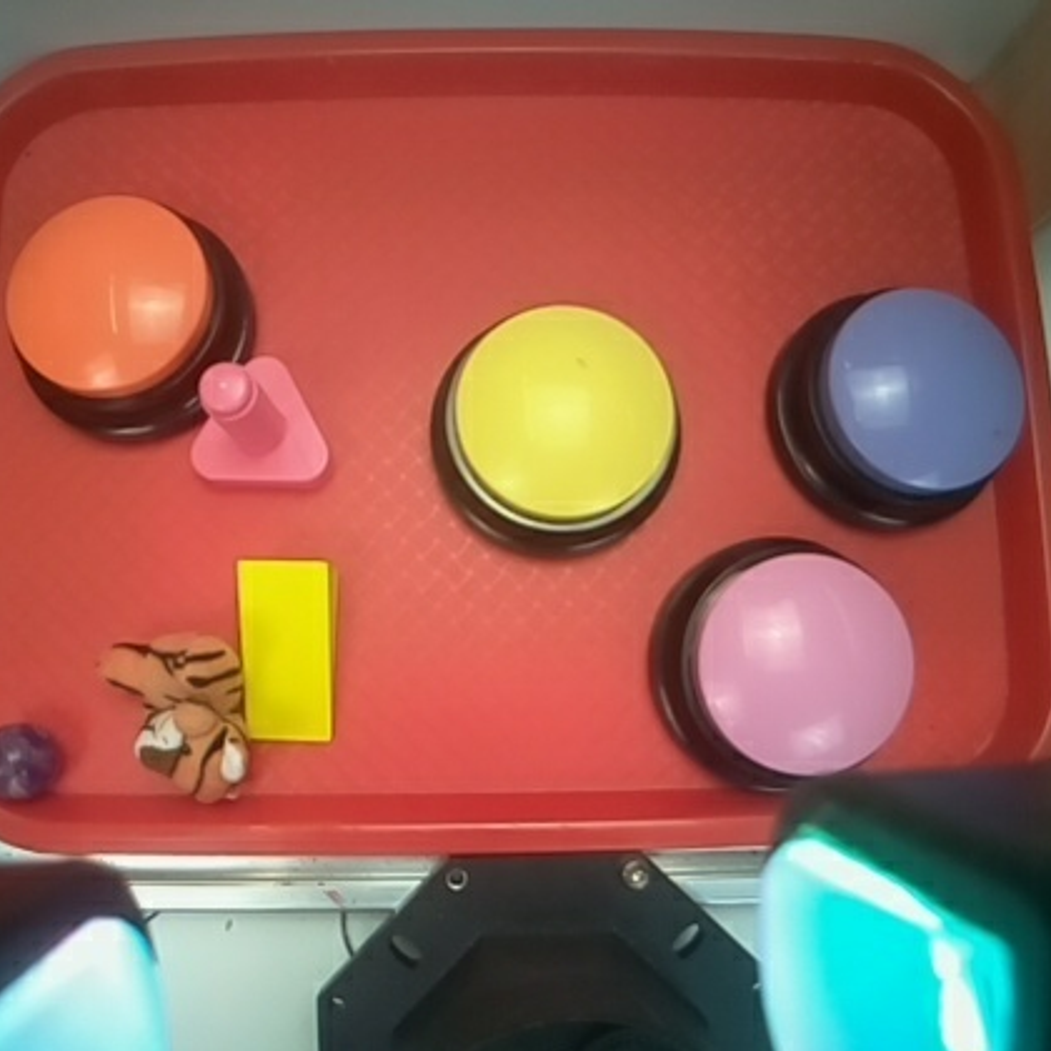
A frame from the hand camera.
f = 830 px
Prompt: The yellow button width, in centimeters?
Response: 7.4 cm

